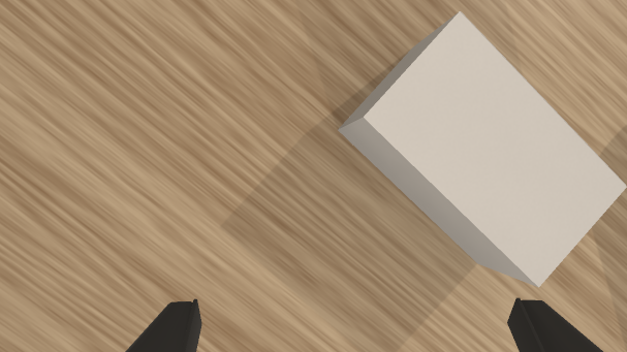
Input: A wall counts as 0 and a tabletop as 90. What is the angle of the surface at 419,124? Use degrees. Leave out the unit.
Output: 90
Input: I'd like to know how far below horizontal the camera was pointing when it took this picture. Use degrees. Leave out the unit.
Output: 82
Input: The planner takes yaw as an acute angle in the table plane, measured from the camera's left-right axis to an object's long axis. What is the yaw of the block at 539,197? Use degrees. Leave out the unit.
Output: 43
